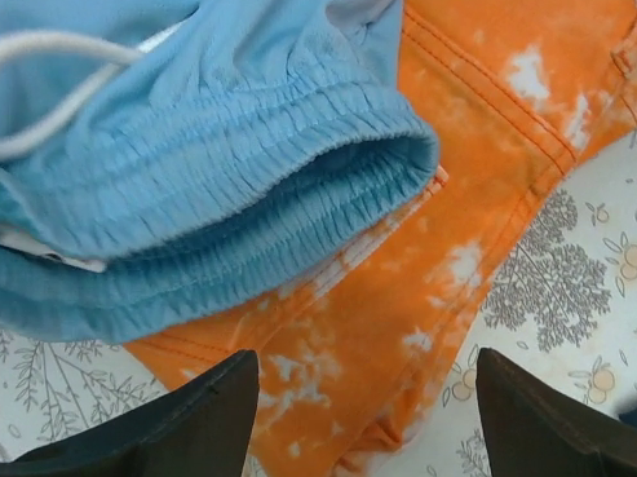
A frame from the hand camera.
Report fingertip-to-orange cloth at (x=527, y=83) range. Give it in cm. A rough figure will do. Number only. 13
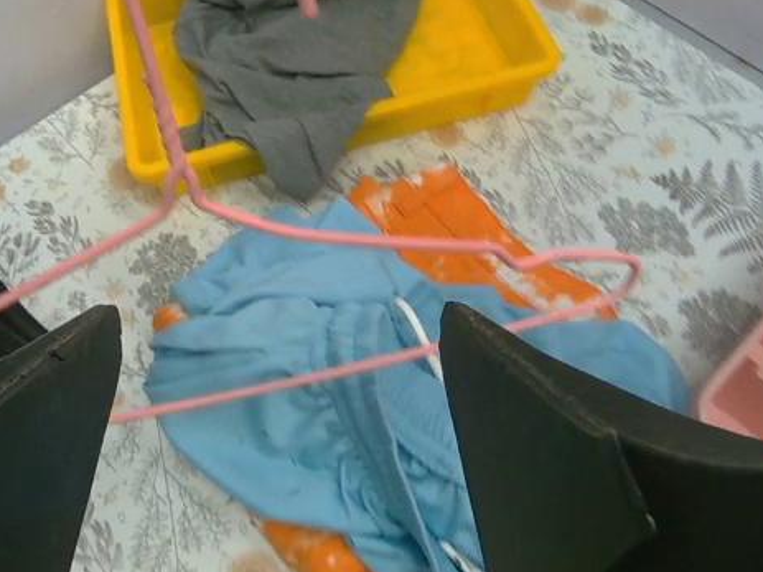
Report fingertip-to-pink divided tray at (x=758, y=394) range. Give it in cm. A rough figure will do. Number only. 40
